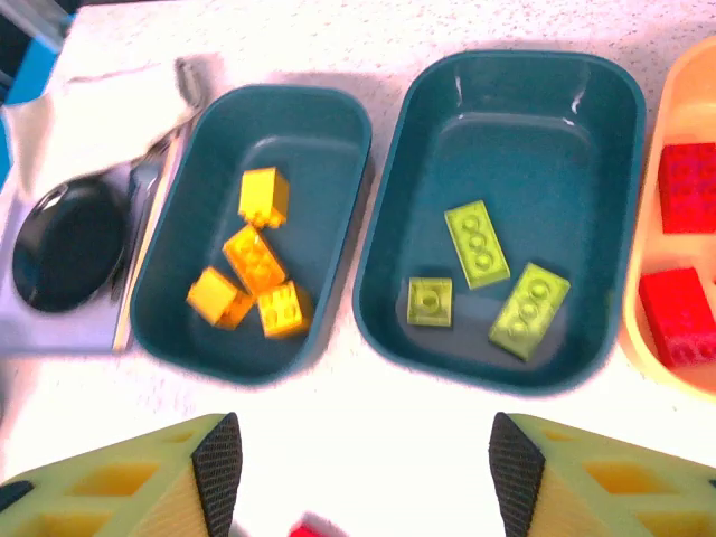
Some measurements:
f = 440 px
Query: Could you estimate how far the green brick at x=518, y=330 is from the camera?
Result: about 31.6 centimetres
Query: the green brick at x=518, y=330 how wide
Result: about 3.4 centimetres
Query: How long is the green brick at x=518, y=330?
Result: about 6.4 centimetres
